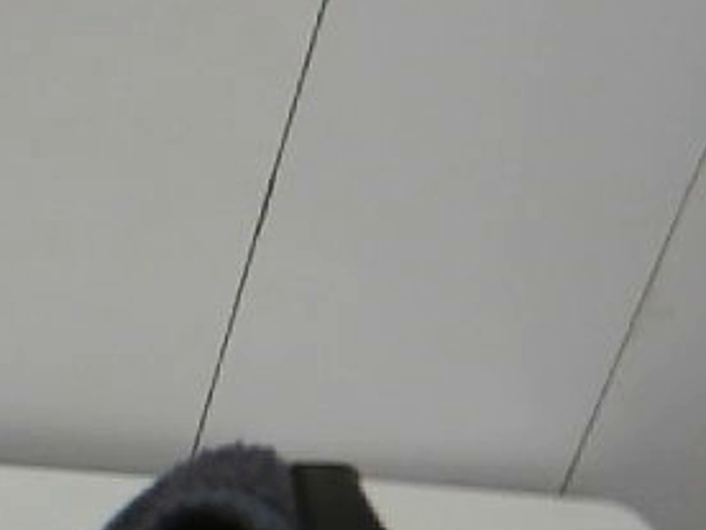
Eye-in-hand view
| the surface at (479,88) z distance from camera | 1027mm |
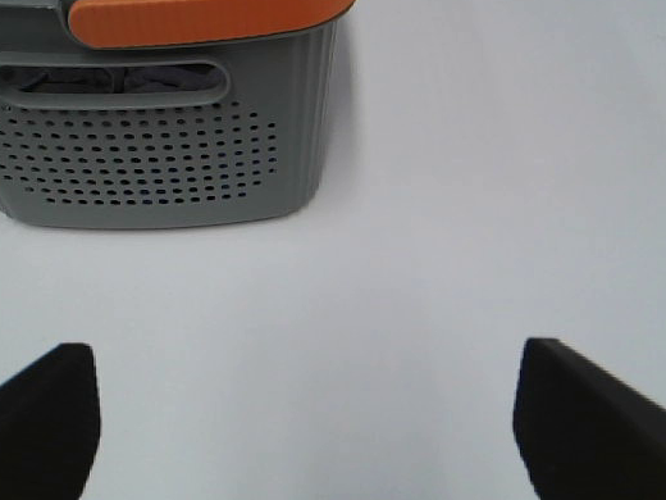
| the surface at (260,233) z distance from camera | 440mm |
